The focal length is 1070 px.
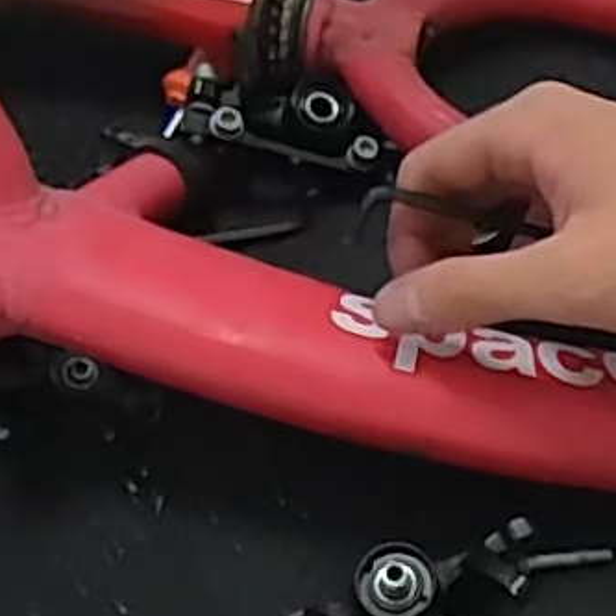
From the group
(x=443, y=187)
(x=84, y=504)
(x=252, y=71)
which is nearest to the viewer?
(x=443, y=187)

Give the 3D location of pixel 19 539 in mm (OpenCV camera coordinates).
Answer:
(-95, 78, 370)

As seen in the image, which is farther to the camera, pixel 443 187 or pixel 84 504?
pixel 84 504

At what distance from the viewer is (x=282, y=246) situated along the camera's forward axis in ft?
1.372

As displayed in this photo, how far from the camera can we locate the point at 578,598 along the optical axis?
335 millimetres

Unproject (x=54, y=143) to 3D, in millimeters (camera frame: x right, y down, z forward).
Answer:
(-99, -65, 448)

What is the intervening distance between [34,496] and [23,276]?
0.088 m

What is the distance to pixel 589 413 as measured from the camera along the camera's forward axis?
31.7 centimetres

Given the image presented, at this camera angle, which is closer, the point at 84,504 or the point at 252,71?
the point at 84,504

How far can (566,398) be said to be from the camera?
0.319 metres

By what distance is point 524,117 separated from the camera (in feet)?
0.998

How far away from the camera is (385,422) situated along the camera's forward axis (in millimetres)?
318

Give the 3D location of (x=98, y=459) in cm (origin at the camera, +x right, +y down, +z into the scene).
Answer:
(-7.1, 5.3, 38.2)

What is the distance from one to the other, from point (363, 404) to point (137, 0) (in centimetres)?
19.7

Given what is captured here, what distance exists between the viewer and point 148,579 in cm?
35.9

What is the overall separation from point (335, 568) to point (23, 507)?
10.9 cm

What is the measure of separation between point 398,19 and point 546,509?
0.631ft

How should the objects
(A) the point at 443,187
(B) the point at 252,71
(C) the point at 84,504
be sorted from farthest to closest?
(B) the point at 252,71 → (C) the point at 84,504 → (A) the point at 443,187

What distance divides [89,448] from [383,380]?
0.398 ft

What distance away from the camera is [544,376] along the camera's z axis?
12.83 inches

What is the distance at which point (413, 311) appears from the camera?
12.02 inches

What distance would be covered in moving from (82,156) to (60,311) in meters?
0.124
